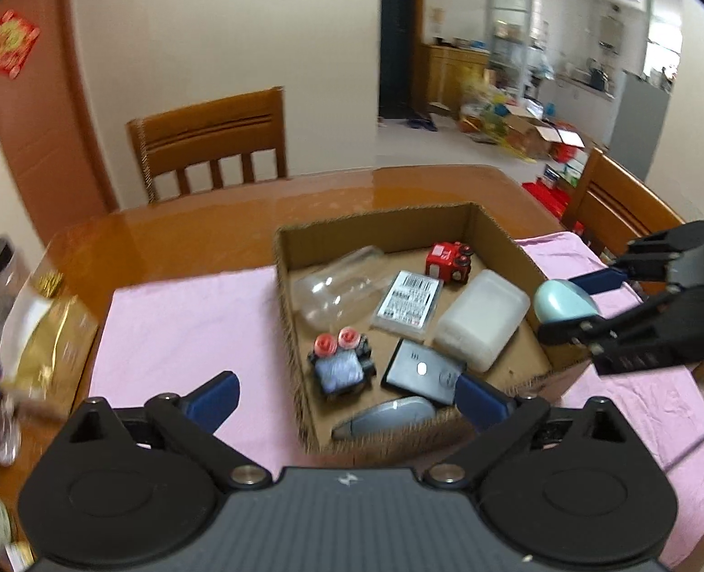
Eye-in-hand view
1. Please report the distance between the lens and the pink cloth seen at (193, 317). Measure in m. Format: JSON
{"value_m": 0.354}
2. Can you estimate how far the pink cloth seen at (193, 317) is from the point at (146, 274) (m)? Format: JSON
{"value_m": 0.129}
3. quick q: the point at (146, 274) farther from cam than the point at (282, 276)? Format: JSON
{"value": true}
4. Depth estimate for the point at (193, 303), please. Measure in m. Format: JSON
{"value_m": 0.368}
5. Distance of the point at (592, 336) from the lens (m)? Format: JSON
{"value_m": 0.159}
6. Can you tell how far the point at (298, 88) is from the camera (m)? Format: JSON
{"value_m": 1.722}
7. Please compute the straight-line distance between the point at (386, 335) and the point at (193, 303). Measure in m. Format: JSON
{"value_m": 0.227}
